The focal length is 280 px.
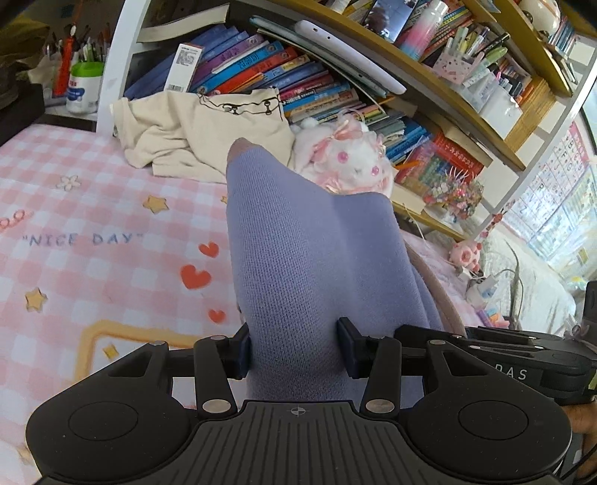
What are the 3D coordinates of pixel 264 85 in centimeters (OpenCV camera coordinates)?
(-6.6, -32.4, 45.1)

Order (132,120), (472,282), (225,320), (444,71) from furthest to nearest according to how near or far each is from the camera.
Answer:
(472,282), (444,71), (132,120), (225,320)

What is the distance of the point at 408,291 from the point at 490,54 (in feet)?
1.69

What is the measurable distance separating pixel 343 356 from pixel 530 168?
776mm

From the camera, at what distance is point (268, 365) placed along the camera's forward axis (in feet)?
0.40

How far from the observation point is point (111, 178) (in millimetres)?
320

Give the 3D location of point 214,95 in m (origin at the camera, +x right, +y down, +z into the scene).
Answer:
(-0.150, -0.288, 0.419)

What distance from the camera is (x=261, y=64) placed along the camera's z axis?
422mm

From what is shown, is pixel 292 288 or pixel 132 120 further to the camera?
pixel 132 120

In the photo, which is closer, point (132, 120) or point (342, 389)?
point (342, 389)

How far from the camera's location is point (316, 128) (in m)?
0.45

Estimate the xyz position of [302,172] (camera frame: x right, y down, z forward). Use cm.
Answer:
(0.5, -14.5, 46.2)

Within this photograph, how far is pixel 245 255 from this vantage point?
0.473ft

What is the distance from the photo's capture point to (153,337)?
218 millimetres

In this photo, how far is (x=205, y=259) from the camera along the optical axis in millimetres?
308

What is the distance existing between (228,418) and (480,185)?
32.63 inches

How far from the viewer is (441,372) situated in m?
0.07

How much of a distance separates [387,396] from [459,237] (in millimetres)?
774

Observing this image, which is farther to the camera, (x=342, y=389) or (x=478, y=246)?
(x=478, y=246)

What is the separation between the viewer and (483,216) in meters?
0.69

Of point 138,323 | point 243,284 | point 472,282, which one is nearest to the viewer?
point 243,284

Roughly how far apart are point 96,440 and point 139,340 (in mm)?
199

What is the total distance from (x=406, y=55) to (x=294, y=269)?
1.526ft
